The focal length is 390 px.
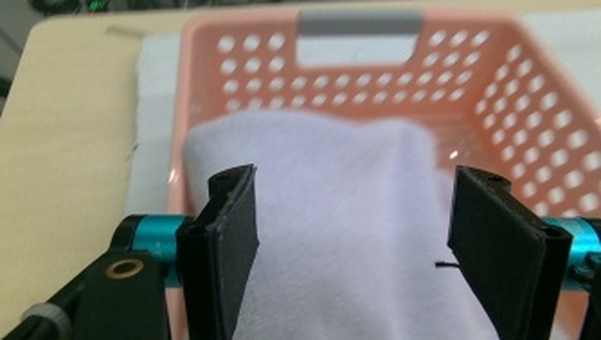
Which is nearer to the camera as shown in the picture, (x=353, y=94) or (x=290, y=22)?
(x=290, y=22)

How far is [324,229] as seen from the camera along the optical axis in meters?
0.237

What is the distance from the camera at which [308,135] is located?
27.2cm

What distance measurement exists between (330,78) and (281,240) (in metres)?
0.114

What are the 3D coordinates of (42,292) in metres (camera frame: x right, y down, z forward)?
(-0.145, 0.069, 0.223)

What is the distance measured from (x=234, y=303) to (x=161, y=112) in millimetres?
253

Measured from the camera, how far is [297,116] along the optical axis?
0.277 meters

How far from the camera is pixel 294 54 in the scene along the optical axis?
0.822ft

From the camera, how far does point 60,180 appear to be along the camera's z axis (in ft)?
0.890

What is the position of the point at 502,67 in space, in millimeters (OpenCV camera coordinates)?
(137, -69, 258)

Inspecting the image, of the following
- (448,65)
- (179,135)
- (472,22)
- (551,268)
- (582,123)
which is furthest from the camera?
(448,65)

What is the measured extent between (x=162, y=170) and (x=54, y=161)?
3.15 inches

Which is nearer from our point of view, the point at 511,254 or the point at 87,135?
the point at 511,254

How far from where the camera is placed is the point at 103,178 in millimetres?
274

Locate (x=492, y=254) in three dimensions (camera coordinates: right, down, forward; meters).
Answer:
(0.042, 0.018, 0.083)

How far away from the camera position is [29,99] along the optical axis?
0.320m

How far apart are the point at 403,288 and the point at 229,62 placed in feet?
0.564

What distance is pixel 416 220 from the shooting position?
0.803ft

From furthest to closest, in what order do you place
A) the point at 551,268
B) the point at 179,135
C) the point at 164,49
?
the point at 164,49 → the point at 179,135 → the point at 551,268

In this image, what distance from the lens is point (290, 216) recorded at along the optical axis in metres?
0.239

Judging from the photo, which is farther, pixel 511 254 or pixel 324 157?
pixel 324 157

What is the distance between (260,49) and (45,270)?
0.182m

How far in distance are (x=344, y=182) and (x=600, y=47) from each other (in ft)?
1.087
